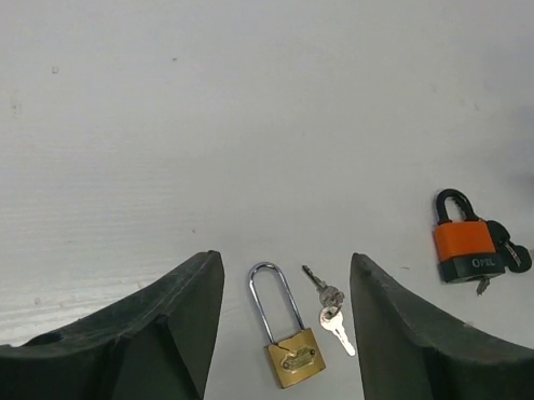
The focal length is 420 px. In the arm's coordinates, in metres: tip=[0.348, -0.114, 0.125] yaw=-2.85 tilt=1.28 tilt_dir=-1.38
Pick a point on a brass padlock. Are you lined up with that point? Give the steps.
Brass padlock: pixel (291, 339)
Where the gripper would land if it went straight down: (225, 306)
Error right in the picture ≈ 0.039 m
Error up in the picture ≈ -0.018 m
Picture right, in the arm's axes = (cos(yaw), sin(yaw)) = (cos(-2.85), sin(-2.85)) = (-0.958, -0.287)
Picture up, in the arm's axes = (-sin(yaw), cos(yaw)) = (0.287, -0.958)
Move = error right × picture right + error up × picture up = 0.039 × (-0.958, -0.287) + (-0.018) × (0.287, -0.958) = (-0.043, 0.006) m
New position = tip + move = (0.348, -0.114) + (-0.043, 0.006) = (0.305, -0.108) m
Length of the move = √((-0.043)² + 0.006²) = 0.043 m
Lined up (within 0.02 m)? 0.043 ≥ 0.02, so no
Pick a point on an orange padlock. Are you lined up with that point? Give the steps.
Orange padlock: pixel (464, 242)
Where the gripper would land if it went straight down: (225, 306)
Error right in the picture ≈ 0.165 m
Error up in the picture ≈ 0.054 m
Picture right, in the arm's axes = (cos(yaw), sin(yaw)) = (cos(-2.85), sin(-2.85)) = (-0.958, -0.287)
Picture up, in the arm's axes = (-sin(yaw), cos(yaw)) = (0.287, -0.958)
Move = error right × picture right + error up × picture up = 0.165 × (-0.958, -0.287) + 0.054 × (0.287, -0.958) = (-0.143, -0.099) m
New position = tip + move = (0.348, -0.114) + (-0.143, -0.099) = (0.205, -0.213) m
Length of the move = √((-0.143)² + (-0.099)²) = 0.174 m
Lined up (within 0.02 m)? 0.174 ≥ 0.02, so no
